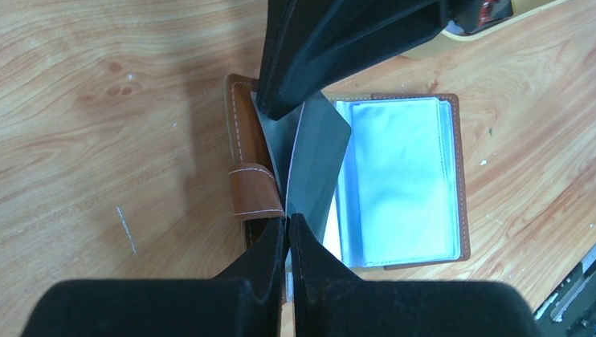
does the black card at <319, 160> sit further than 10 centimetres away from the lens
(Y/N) Y.
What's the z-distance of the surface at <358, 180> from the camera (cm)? 19.2 centimetres.
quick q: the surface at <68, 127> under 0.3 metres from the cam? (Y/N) Y.
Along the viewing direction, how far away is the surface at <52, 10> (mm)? 143 millimetres.
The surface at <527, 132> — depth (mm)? 290 millimetres.
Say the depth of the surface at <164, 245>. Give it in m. 0.160 metres.
